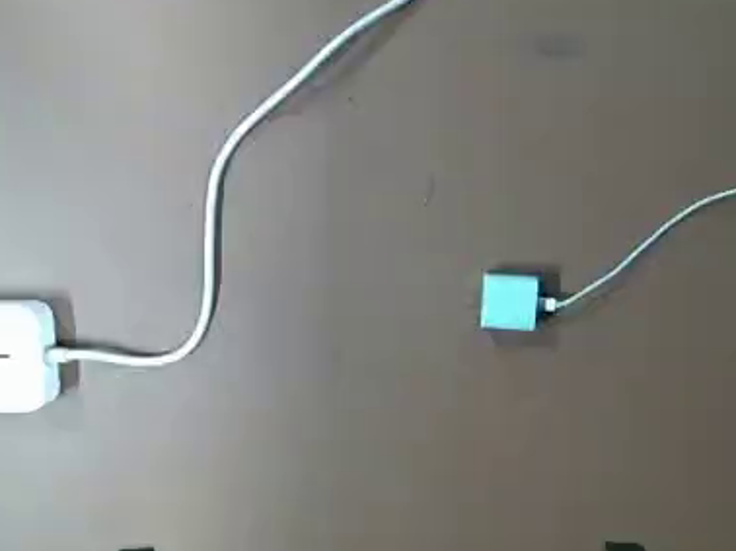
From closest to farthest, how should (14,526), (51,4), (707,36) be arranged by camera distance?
(707,36)
(51,4)
(14,526)

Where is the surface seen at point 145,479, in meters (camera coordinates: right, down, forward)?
(-0.190, 0.176, 0.661)

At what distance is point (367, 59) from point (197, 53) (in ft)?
0.436

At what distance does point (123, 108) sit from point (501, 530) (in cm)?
46.9

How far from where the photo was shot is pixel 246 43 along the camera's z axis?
600mm

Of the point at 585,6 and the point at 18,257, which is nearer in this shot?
the point at 585,6

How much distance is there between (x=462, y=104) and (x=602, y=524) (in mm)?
373

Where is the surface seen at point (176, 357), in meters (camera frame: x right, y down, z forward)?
(-0.157, 0.068, 0.637)

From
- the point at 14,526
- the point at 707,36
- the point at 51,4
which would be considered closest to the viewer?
the point at 707,36

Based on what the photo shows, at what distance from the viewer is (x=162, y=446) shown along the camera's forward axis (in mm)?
656

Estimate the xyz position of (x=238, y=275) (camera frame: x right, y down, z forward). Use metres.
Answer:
(-0.104, 0.000, 0.628)

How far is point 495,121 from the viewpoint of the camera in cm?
59.0

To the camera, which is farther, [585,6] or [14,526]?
[14,526]

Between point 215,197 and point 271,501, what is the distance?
263 millimetres

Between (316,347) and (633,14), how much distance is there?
14.36 inches

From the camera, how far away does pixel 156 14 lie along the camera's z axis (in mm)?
603

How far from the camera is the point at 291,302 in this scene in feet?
2.057

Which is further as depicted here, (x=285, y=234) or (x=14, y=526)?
(x=14, y=526)

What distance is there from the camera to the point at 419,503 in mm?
642

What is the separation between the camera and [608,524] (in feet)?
2.059

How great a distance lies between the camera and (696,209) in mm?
583

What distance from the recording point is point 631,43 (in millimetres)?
571

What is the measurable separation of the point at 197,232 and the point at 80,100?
0.138 meters
